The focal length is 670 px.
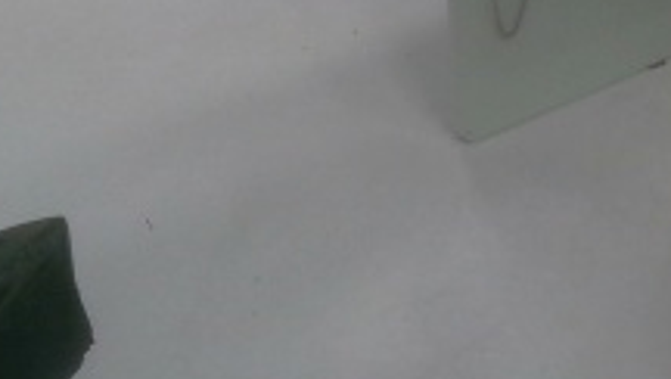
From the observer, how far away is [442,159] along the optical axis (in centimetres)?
19.7

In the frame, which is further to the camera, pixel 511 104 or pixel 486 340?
pixel 511 104

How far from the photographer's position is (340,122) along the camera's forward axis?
202mm

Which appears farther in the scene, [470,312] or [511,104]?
[511,104]

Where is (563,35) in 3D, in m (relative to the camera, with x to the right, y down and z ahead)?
(0.069, -0.047, 0.208)

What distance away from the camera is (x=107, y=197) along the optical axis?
17.2 centimetres

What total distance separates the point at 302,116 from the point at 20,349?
0.139m

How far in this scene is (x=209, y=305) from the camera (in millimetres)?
154

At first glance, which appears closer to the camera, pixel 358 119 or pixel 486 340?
pixel 486 340

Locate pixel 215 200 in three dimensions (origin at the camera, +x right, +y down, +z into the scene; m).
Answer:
(-0.032, 0.003, 0.176)

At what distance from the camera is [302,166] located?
0.188 meters

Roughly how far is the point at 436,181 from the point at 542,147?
0.039 metres

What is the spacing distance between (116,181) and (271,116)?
5.0cm

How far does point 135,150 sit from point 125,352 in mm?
63

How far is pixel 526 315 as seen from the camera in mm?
162

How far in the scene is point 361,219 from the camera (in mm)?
177

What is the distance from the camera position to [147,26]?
226 millimetres

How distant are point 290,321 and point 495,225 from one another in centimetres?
6.3

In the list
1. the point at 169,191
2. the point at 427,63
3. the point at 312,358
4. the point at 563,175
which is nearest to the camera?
the point at 312,358

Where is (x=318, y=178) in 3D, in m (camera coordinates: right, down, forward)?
(-0.005, -0.003, 0.186)

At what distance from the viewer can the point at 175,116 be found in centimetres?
19.7

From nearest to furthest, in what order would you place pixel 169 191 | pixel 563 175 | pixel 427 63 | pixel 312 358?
1. pixel 312 358
2. pixel 169 191
3. pixel 563 175
4. pixel 427 63
